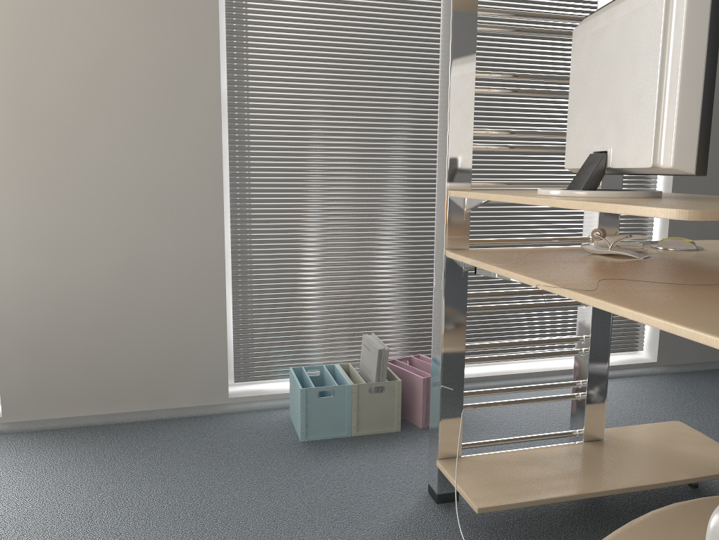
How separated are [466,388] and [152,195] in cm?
150

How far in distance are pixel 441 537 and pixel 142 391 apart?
4.24 ft

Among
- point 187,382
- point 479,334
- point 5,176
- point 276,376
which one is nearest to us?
point 5,176

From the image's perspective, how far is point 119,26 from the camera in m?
2.14

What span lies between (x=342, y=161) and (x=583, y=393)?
126cm

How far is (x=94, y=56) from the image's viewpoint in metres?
2.14

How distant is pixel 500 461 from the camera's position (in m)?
1.74

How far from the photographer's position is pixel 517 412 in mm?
2463

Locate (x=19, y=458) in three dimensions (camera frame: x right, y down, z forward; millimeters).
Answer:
(-1112, 614, 2036)

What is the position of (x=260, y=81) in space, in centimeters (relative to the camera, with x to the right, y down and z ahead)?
(-38, -72, 237)

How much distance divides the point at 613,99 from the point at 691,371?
7.26ft

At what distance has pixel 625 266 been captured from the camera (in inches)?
54.3

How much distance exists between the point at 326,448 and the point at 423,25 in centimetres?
167

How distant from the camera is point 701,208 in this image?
87 centimetres

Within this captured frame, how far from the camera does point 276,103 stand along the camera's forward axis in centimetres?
239

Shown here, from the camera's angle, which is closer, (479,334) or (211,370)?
(211,370)

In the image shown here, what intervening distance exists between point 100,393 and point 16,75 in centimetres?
115

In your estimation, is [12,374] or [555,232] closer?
[12,374]

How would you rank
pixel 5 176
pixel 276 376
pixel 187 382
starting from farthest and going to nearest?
pixel 276 376 → pixel 187 382 → pixel 5 176

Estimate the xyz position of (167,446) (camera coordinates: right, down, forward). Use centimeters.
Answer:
(-66, 60, 213)

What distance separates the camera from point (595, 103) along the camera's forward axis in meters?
1.33

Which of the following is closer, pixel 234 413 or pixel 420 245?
pixel 234 413

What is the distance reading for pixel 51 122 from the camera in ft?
7.01
